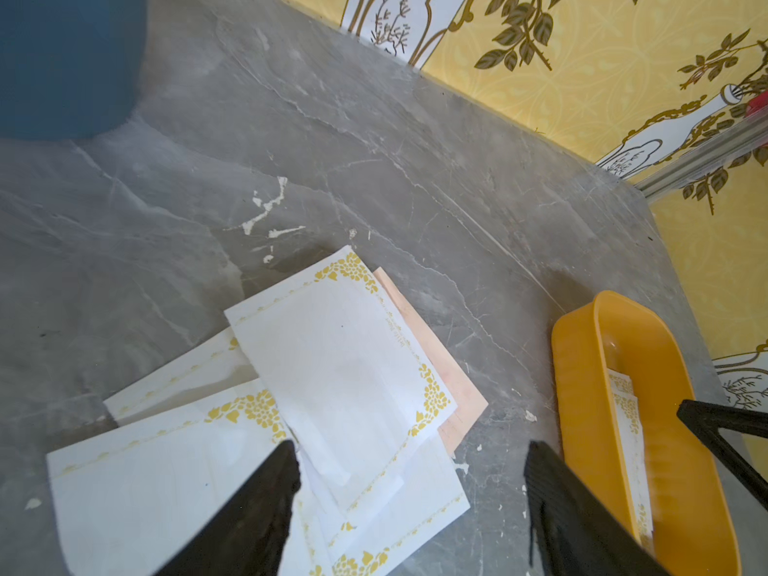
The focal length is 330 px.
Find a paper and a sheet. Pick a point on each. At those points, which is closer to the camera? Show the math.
Paper: at (329, 343), depth: about 22.3 cm
Sheet: at (143, 482), depth: about 16.3 cm
Compare the depths: 16.3 < 22.3
Answer: sheet
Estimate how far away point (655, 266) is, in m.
0.593
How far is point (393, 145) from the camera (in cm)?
35.4
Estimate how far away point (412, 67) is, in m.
0.449
